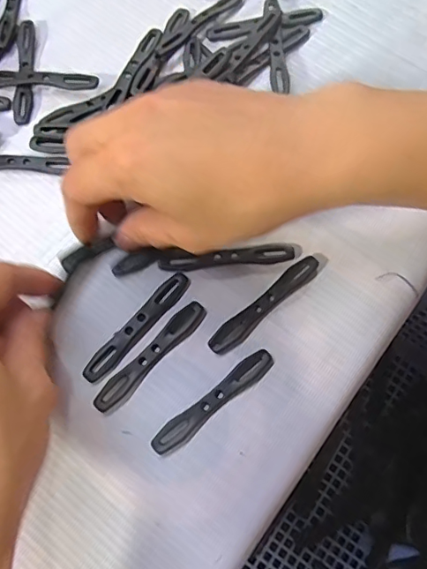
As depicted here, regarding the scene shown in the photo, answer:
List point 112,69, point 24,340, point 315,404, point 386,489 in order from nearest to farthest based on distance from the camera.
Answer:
point 24,340 → point 315,404 → point 112,69 → point 386,489

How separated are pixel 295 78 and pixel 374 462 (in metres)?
0.274

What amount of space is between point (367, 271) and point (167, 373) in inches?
4.46

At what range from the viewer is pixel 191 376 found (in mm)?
249

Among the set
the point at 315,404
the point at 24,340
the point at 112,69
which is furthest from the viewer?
the point at 112,69

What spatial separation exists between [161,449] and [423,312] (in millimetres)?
229

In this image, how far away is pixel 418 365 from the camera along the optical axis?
0.407 metres

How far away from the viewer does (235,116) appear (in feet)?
0.645

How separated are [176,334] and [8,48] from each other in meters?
0.201

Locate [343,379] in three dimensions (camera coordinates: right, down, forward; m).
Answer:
(0.063, 0.046, 0.248)

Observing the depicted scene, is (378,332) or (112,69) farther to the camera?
(112,69)

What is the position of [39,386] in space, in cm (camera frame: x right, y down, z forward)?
(-6.7, 3.9, 19.8)

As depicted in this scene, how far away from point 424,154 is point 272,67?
0.459ft

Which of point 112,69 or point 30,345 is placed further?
point 112,69

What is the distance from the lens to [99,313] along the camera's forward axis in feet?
0.853

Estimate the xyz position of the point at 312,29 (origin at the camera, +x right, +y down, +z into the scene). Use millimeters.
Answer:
(59, -151, 309)

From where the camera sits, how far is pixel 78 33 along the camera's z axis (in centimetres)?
31.4

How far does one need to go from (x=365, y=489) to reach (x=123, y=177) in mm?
296

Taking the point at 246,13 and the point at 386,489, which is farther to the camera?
the point at 386,489

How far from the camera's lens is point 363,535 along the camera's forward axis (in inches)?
14.40

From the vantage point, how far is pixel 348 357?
0.250m

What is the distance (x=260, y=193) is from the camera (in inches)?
7.53

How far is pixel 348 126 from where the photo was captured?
0.190m
